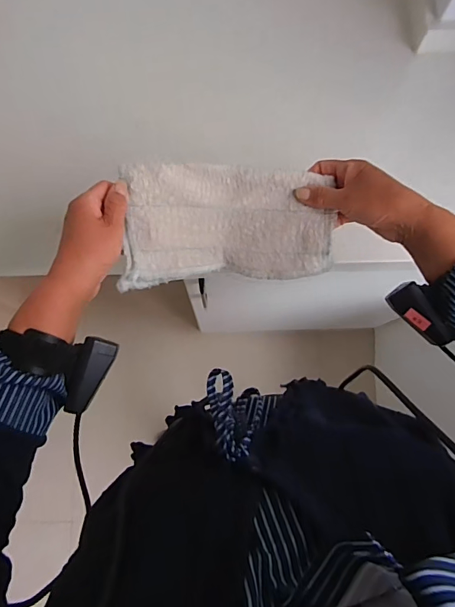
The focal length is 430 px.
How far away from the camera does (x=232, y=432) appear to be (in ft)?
0.976

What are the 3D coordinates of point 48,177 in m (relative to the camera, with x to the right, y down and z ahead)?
(-0.451, -0.316, 1.089)

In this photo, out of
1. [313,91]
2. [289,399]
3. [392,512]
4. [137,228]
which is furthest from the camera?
[313,91]

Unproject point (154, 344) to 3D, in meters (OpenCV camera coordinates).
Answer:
(-0.228, 0.128, 1.352)

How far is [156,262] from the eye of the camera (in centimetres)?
45.9

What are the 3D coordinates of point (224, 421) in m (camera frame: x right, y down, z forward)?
(-0.002, 0.078, 0.288)

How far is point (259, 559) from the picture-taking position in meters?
0.237

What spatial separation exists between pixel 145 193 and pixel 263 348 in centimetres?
105.5

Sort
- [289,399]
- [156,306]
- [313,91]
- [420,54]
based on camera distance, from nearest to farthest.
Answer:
1. [289,399]
2. [420,54]
3. [313,91]
4. [156,306]

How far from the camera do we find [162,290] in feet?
4.366

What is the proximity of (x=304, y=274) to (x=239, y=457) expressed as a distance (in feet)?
0.859

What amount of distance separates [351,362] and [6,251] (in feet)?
3.581

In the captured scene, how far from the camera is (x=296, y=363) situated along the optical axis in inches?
57.10

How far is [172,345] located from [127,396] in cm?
20.6

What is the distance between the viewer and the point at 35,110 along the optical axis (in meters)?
1.005

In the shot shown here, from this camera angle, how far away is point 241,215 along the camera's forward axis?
0.479 metres

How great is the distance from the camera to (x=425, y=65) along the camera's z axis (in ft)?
2.140

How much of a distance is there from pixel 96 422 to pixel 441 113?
1115 millimetres

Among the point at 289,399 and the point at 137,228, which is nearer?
the point at 289,399

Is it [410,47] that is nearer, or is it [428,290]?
[428,290]

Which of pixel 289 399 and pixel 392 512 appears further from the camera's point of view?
pixel 289 399

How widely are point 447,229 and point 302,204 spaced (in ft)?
0.487

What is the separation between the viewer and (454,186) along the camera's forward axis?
68.4cm
